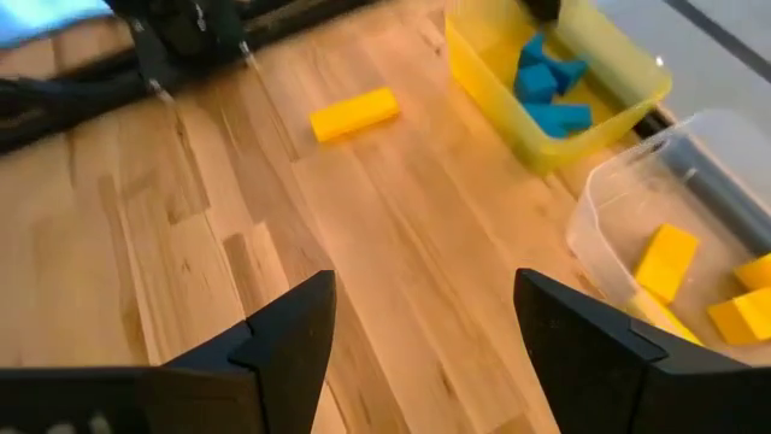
Q: Which is closer, the yellow cube at x=670, y=252 or the small blue cube at x=536, y=82, to the gripper fingertips?
A: The yellow cube — that one's closer.
Q: Left or right of the claw is the yellow bin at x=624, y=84?
A: Hmm, right.
Q: The yellow bin: how far in front of the fingers, along the direction the hand points?
A: Around 30.3 cm forward.
